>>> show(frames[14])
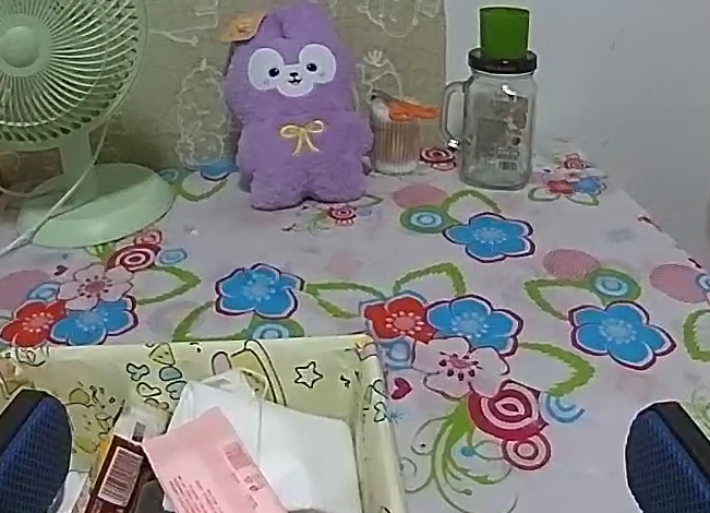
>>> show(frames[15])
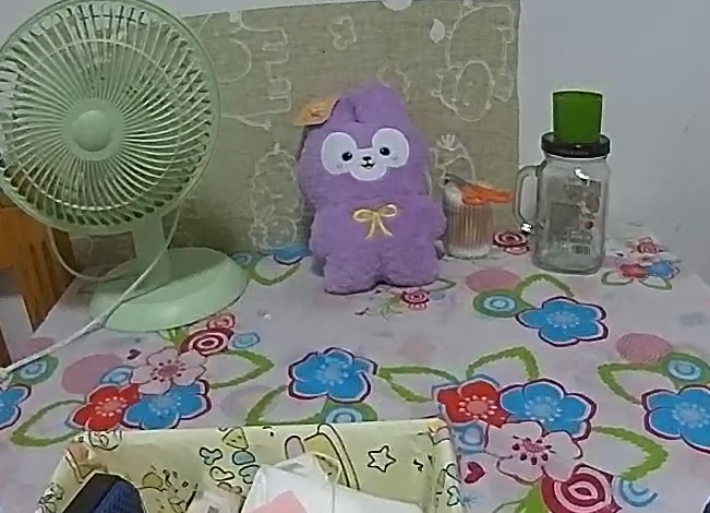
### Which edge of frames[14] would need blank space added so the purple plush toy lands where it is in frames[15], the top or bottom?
top

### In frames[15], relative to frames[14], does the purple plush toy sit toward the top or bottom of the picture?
bottom

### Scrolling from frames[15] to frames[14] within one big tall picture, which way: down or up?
down

